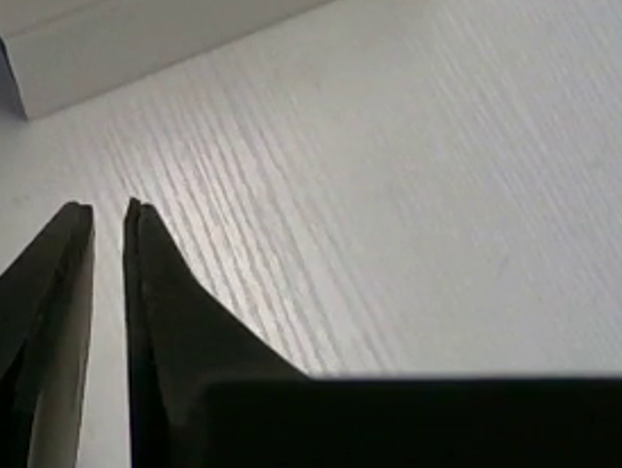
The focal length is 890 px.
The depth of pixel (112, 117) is 311 millimeters.
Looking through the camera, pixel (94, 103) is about 311 millimeters away.
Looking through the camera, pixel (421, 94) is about 339 millimeters away.
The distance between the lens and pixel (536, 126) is 347 millimeters.
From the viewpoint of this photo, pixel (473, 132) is 341 millimeters away.
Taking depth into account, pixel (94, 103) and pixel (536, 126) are 164 millimeters apart.
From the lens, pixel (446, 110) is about 340 millimeters away.
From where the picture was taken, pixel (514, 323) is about 332 millimeters away.
